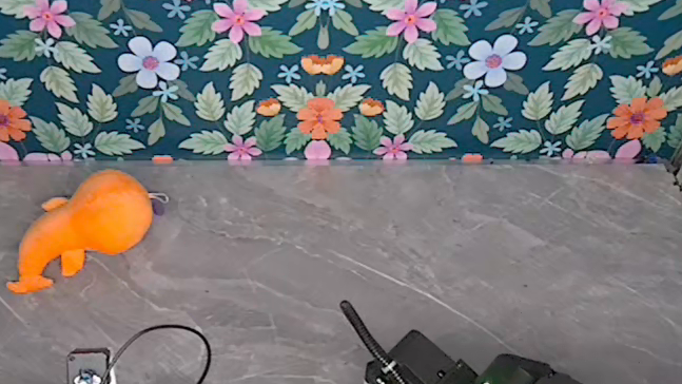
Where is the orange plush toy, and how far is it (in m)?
(109, 213), 1.082 m
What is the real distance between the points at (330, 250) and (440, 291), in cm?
16.7
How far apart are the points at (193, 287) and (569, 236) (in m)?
0.56
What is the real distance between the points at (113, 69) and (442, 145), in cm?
52.4
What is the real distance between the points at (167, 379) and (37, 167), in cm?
46.3
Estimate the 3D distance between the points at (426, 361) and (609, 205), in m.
0.64
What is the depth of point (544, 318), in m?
1.05
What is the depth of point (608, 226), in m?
1.16
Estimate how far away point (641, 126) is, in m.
1.22
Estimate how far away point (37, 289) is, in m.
1.07
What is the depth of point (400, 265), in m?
1.11
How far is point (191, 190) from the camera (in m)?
1.20
